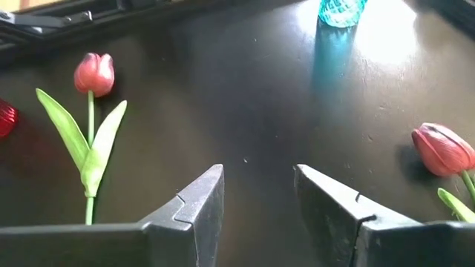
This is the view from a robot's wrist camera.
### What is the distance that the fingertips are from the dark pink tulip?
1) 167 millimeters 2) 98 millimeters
1

